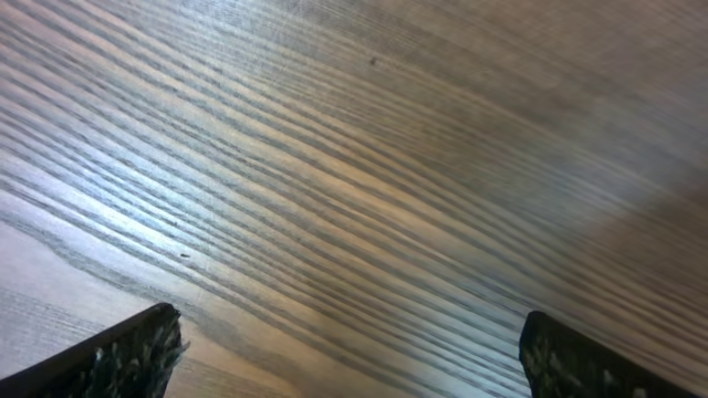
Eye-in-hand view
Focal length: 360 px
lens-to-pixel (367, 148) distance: 15.9 centimeters
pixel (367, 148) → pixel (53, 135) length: 14.0 centimeters
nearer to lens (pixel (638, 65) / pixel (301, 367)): Pixel (638, 65)
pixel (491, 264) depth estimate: 17.5 centimeters
